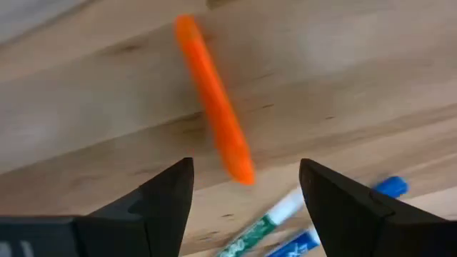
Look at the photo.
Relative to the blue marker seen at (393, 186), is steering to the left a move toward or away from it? Away from.
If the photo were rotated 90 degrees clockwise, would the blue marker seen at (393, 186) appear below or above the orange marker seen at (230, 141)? Below.
